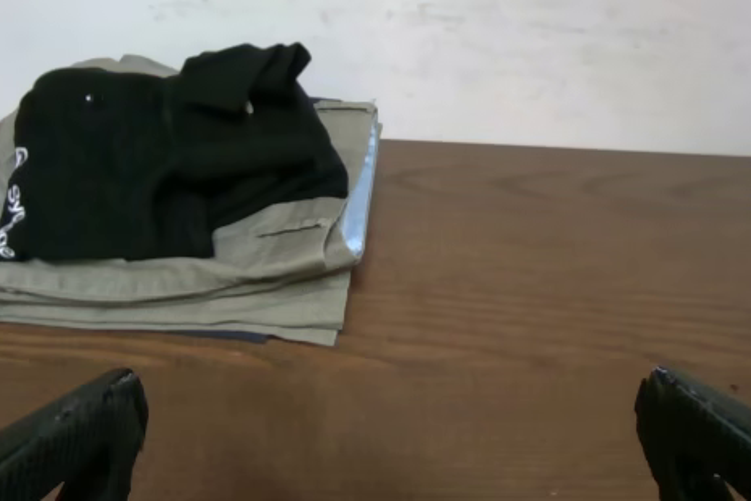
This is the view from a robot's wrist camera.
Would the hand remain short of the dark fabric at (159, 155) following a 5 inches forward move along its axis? yes
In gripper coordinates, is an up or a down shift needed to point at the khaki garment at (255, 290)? down
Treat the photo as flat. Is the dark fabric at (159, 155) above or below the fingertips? above
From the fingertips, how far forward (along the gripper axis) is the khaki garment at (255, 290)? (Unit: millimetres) approx. 196 millimetres
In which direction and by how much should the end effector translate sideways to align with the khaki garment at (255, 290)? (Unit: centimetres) left by 8.5 centimetres
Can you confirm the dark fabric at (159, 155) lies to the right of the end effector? no
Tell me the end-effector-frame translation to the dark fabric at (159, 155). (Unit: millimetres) left by 151 millimetres; down by 43 millimetres; forward by 246 millimetres
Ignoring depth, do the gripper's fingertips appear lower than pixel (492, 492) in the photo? no
